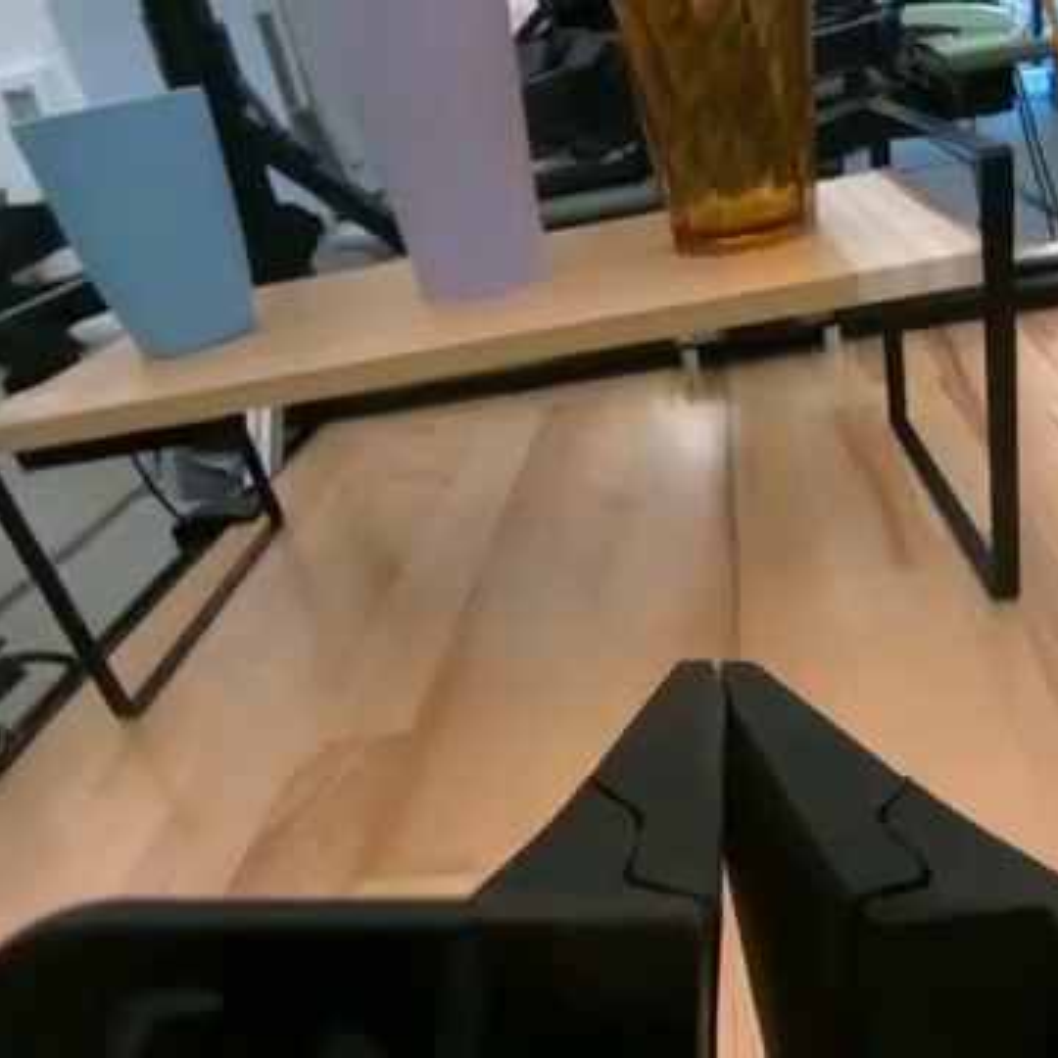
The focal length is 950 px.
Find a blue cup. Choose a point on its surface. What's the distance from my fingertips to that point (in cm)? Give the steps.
Where the fingertips would meet: at (730, 697), depth: about 10.9 cm
Blue cup: at (127, 157), depth: about 37.3 cm
Ahead = object depth - fingertip depth = 37.3 - 10.9 = 26.4 cm
Right of the fingertips: about -21.2 cm
Down from the fingertips: about -16.8 cm
Straight-line distance = sqrt(ahead^2 + right^2 + down^2) = sqrt(26.4^2 + (-21.2)^2 + (-16.8)^2) = 37.8 cm
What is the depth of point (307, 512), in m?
0.622
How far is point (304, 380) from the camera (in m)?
0.357
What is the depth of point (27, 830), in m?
0.384
